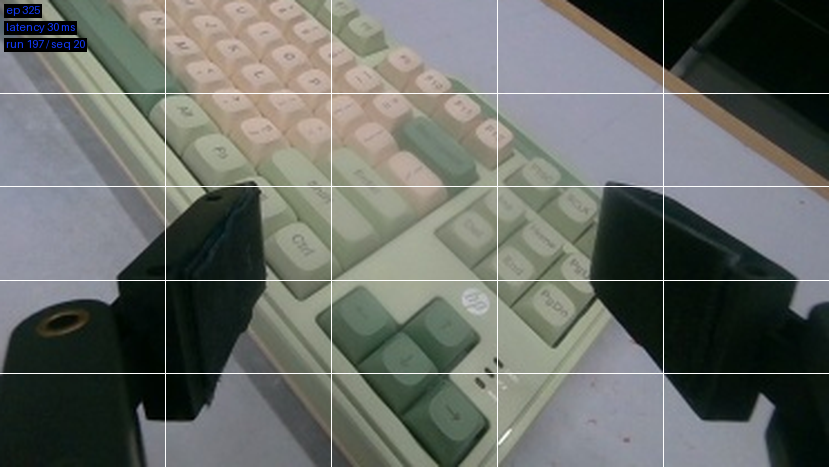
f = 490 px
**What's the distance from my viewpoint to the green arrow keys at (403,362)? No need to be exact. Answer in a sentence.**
Along the camera's viewing axis, the green arrow keys at (403,362) is 14 cm out.

